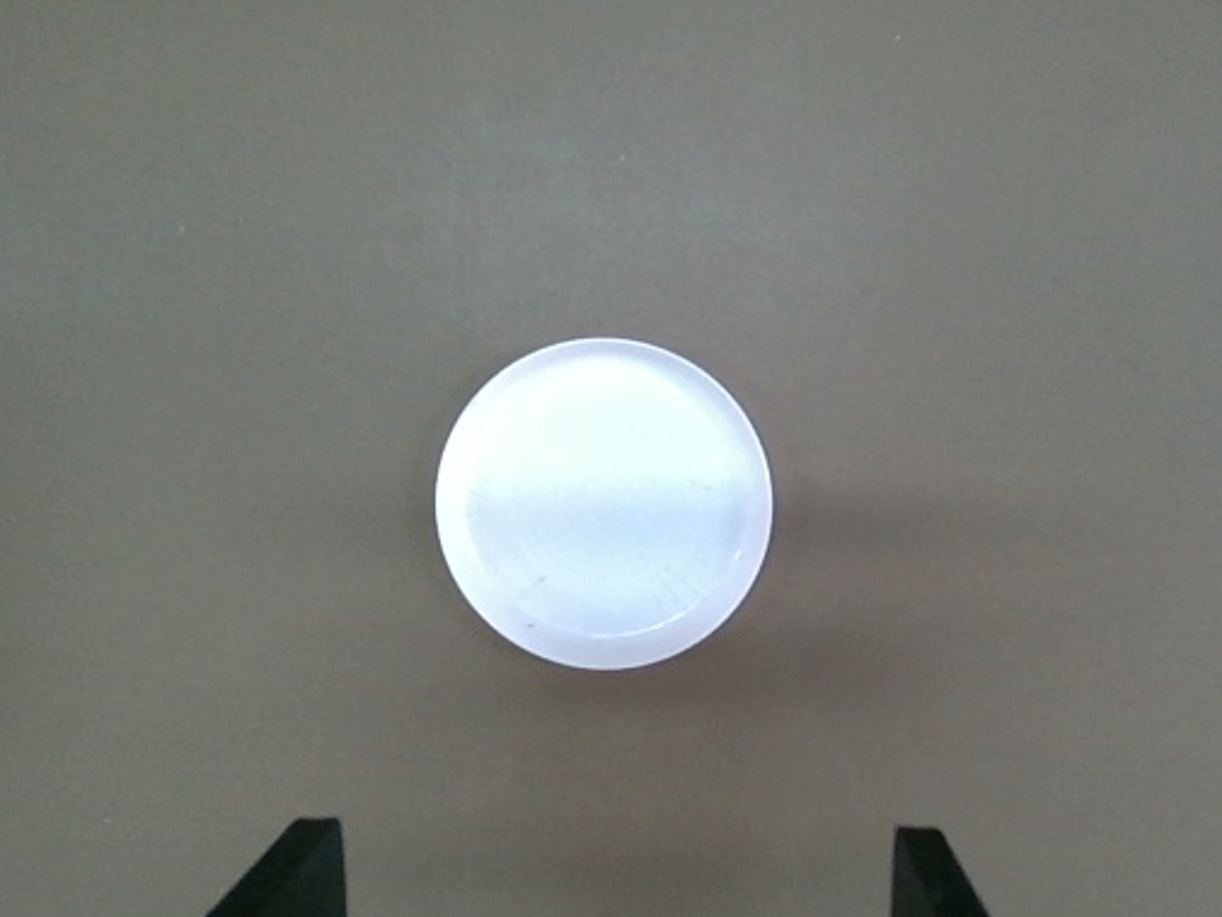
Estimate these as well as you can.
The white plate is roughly 18.4 centimetres across.
